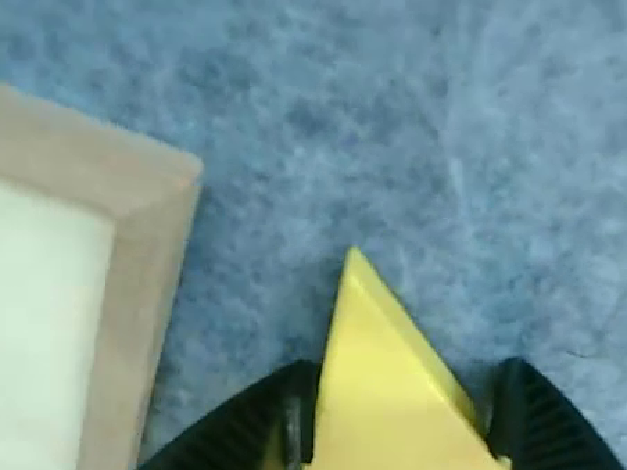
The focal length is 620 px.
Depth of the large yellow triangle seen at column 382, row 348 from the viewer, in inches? about 3.9 in
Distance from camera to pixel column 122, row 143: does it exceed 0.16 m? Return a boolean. false
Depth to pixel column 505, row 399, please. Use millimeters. about 101 mm
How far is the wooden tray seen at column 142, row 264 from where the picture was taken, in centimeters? about 9.7 cm
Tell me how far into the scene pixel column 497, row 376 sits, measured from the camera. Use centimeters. about 10.9 cm
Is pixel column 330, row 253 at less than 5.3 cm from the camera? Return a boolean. false
